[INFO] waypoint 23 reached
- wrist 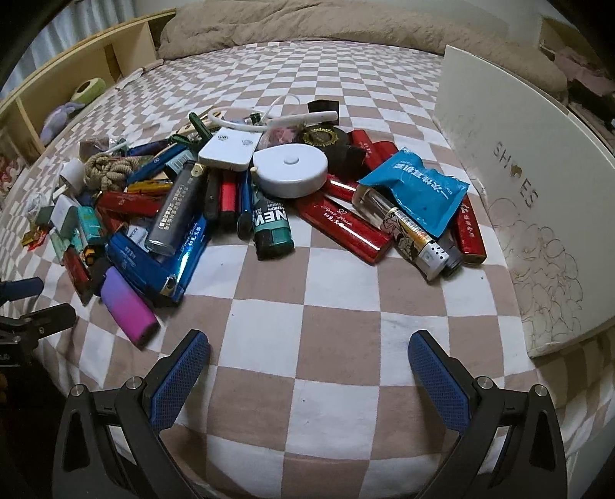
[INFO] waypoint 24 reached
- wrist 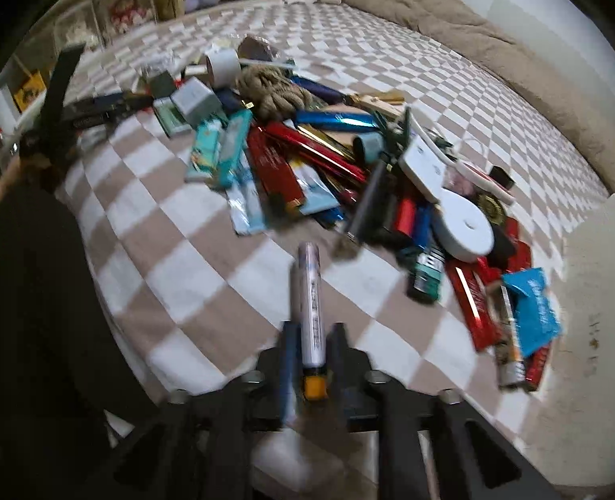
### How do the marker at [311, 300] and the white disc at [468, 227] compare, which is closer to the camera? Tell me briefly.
The marker, it seems.

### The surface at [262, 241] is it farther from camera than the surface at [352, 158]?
No

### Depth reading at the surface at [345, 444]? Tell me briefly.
The camera is 9.5 cm from the surface at [345, 444].

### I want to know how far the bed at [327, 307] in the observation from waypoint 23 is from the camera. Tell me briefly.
The bed at [327, 307] in the observation from waypoint 23 sits about 12.0 cm away.

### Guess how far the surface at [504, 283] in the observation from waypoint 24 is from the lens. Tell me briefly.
Close to 13.8 cm.

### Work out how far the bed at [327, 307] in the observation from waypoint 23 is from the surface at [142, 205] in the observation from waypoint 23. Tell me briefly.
roughly 14.8 cm

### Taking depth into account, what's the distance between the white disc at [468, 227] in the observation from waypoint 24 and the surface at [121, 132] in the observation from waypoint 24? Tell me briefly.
Close to 31.7 cm.

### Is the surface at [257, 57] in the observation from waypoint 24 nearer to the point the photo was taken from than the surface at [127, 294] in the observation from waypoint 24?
No

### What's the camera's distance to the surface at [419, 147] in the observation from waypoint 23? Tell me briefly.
19.6 cm, roughly.

